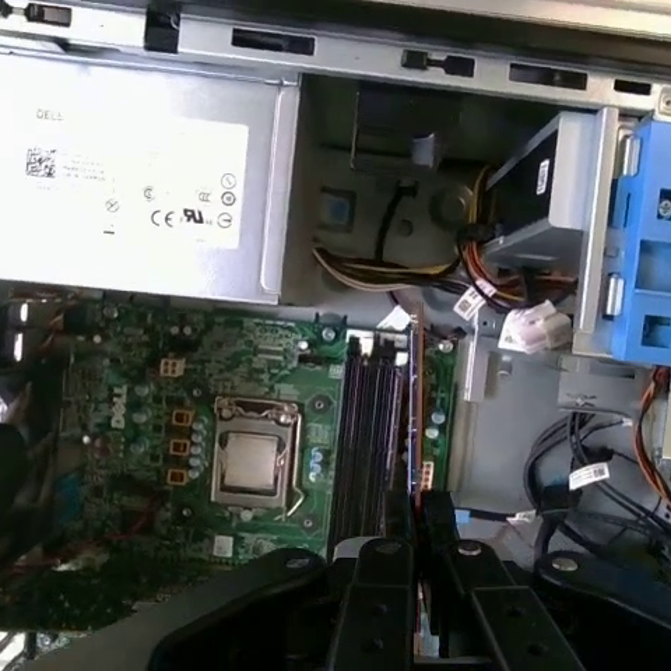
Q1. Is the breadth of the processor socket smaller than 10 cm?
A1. Yes.

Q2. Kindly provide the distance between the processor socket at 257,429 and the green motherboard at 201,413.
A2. 3.6 cm.

